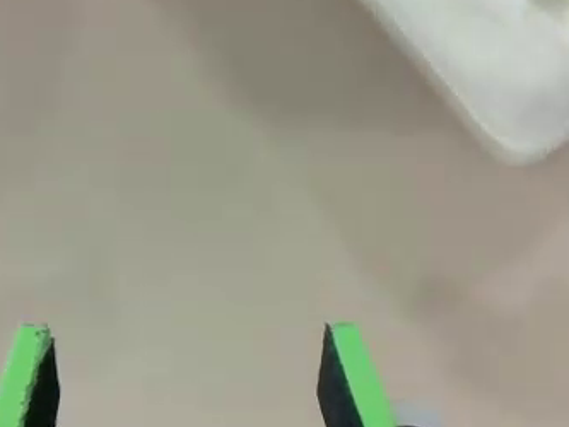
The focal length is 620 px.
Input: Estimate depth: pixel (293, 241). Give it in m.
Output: I'd say 0.308 meters.
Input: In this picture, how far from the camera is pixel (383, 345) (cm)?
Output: 29.6 centimeters or so.
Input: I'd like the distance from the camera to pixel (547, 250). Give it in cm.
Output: I'd say 28.2 centimeters.
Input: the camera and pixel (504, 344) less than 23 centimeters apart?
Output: No.
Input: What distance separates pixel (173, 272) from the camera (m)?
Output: It's about 0.320 meters away.
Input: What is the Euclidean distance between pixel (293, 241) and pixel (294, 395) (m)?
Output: Best guess: 0.077 meters.
